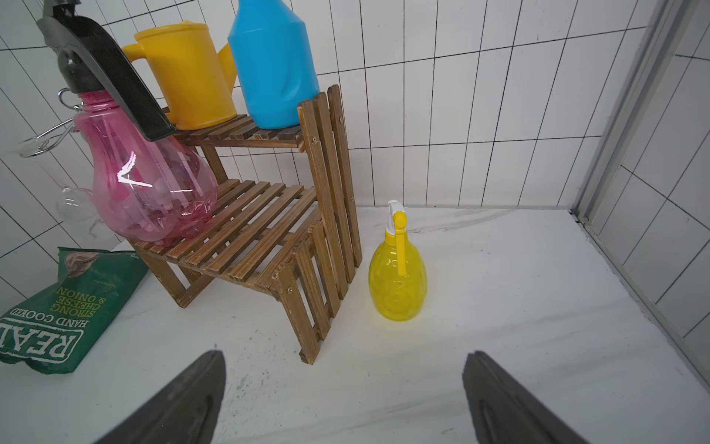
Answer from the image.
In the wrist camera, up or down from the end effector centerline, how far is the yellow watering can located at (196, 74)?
10.5 cm up

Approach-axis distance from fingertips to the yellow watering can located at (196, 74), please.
33.9 cm

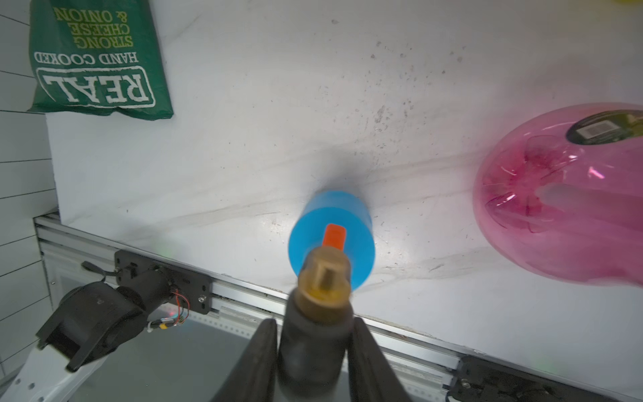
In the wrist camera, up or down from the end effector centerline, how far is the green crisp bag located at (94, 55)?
11.7 cm up

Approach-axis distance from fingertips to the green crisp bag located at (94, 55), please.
28.2 cm

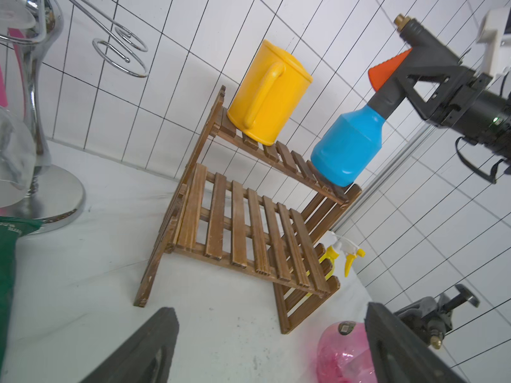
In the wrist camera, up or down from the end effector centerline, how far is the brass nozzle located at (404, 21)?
14.9 cm up

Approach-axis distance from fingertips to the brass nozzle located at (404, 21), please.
28.9 cm

